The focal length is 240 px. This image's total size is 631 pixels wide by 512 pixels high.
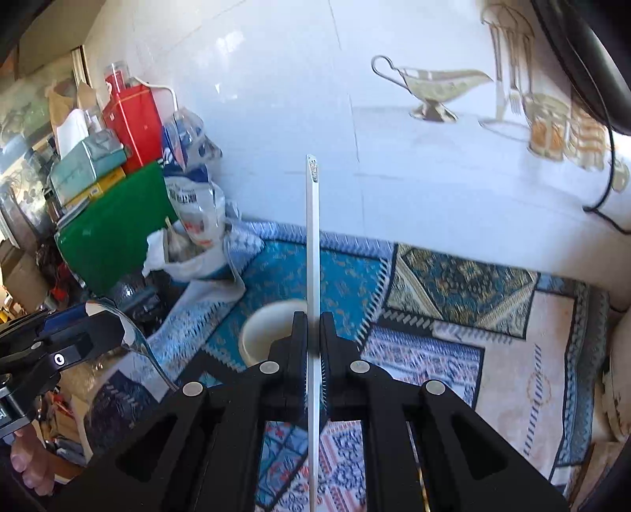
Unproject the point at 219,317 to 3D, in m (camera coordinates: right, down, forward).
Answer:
(-0.159, 0.101, 0.402)

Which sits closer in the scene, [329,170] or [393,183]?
[393,183]

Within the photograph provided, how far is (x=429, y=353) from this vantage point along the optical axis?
282mm

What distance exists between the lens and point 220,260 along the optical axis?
40.2cm

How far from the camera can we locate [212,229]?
1.229 ft

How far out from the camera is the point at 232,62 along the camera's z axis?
0.859 feet

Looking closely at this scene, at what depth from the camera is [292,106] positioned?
284 millimetres

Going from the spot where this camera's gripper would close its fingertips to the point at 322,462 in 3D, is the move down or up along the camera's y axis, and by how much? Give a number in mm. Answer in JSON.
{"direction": "down", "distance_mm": 195}

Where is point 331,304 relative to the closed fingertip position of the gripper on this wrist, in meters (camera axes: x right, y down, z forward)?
(0.035, 0.033, 0.251)

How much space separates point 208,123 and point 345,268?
1.191 feet

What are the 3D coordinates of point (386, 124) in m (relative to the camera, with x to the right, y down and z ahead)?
(0.093, -0.163, 0.247)

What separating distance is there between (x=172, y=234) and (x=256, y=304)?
0.775 feet

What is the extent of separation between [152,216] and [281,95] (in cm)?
37.2

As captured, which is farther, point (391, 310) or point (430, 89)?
point (391, 310)

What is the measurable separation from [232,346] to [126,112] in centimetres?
51.9

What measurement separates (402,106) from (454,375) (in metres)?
0.34

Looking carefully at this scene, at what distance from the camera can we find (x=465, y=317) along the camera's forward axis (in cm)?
30.4

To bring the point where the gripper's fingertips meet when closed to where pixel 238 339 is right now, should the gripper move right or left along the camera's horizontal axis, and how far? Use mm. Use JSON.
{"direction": "left", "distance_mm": 114}

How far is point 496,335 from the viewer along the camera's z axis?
0.869 ft

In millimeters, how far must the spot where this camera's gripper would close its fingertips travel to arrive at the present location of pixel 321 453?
206

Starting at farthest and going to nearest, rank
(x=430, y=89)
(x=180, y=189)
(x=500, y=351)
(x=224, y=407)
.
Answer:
(x=180, y=189) > (x=500, y=351) > (x=430, y=89) > (x=224, y=407)

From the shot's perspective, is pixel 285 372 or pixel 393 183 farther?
pixel 393 183

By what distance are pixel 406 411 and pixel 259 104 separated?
38.3 cm

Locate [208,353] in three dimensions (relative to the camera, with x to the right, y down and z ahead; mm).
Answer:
(-161, 149, 349)

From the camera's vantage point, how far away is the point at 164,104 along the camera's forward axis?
14.52 inches

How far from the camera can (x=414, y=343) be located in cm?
29.8

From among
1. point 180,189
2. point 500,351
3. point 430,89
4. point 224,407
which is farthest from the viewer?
point 180,189
